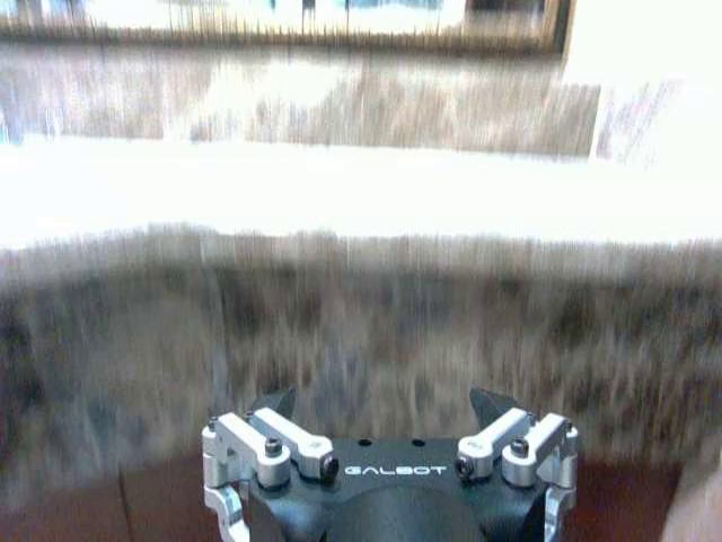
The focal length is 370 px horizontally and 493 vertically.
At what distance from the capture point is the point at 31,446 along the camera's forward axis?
18.03 inches
